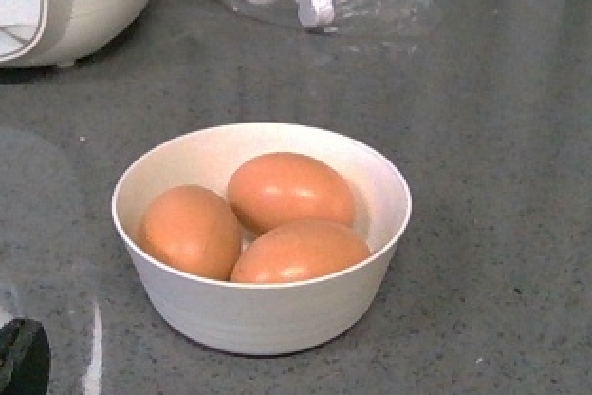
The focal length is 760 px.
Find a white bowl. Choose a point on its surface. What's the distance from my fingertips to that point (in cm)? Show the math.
Where the fingertips would meet: pixel (338, 341), depth ~ 10.0 cm
White bowl: pixel (221, 314), depth ~ 26.5 cm
Ahead = object depth - fingertip depth = 26.5 - 10.0 = 16.5 cm
Right of the fingertips ~ -2.8 cm
Down from the fingertips ~ 2.8 cm
Total distance = sqrt(ahead**2 + right**2 + down**2) = sqrt(16.5**2 + (-2.8)**2 + 2.8**2) = 17.0 cm
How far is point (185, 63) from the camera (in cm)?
53.3
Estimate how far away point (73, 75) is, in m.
0.513
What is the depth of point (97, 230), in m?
0.357
